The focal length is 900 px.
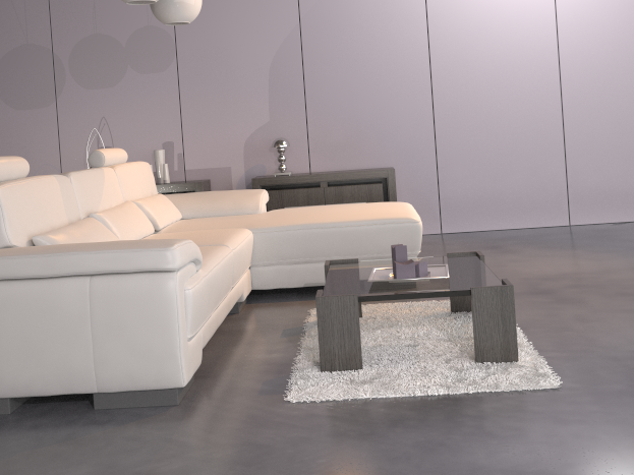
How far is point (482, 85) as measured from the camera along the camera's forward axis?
6.98m

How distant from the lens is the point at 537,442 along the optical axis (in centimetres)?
247

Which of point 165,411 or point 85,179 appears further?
point 85,179

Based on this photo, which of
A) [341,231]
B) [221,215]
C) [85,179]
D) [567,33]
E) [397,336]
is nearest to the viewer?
[397,336]

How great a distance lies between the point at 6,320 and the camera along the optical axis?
2998mm

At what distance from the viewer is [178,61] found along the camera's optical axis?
7.07 metres

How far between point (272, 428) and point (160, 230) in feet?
7.58

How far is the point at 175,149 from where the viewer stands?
7158 mm

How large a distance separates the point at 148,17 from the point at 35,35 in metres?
0.93

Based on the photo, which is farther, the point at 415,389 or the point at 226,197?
the point at 226,197

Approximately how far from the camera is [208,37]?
7037mm

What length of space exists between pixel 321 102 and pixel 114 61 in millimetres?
1686

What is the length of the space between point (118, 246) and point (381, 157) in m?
4.30

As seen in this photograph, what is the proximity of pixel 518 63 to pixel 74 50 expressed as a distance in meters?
3.52

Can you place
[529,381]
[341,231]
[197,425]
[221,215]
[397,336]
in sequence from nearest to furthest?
[197,425] < [529,381] < [397,336] < [341,231] < [221,215]

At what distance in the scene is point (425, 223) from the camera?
23.4ft

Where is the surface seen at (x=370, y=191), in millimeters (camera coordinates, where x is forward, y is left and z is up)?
(6698, -401, 342)

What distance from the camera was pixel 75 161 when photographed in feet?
23.6

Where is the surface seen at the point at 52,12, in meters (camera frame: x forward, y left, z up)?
(7.08, 2.12, 1.80)

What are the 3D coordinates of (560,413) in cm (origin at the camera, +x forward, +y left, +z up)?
(270, -71, -51)

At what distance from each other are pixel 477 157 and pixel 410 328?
3.44m

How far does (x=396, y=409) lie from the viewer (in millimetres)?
2840
